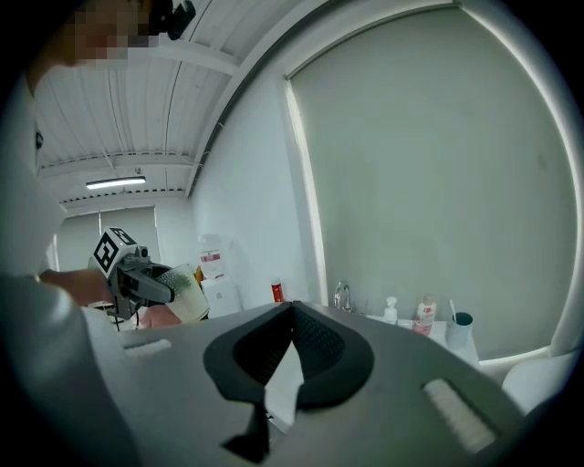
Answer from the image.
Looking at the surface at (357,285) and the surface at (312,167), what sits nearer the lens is the surface at (357,285).
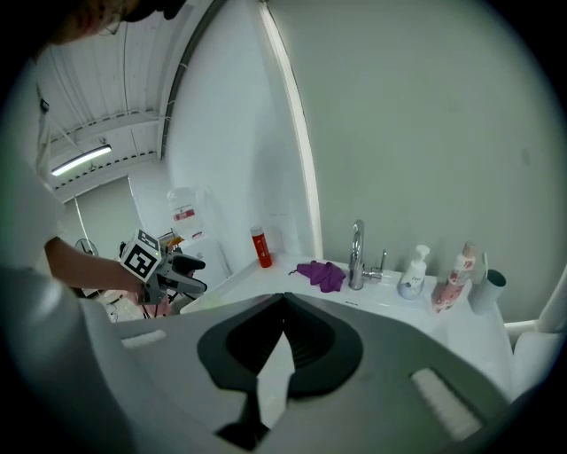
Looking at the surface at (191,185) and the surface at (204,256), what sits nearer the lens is the surface at (204,256).
